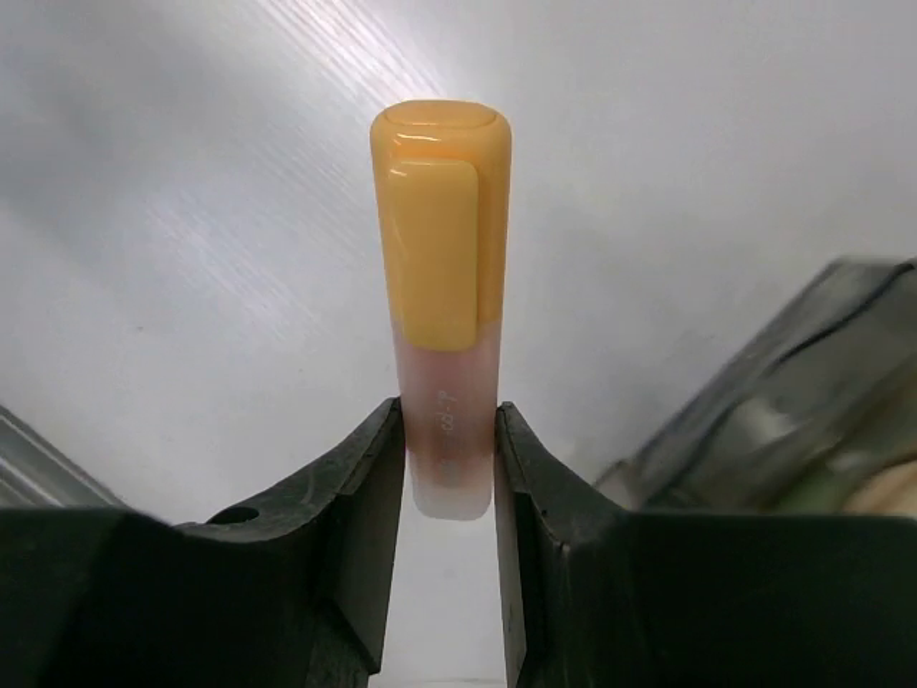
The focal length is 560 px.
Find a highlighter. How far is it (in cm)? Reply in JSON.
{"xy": [440, 151], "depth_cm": 9.0}
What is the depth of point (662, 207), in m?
0.292
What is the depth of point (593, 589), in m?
0.041
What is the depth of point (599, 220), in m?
0.296
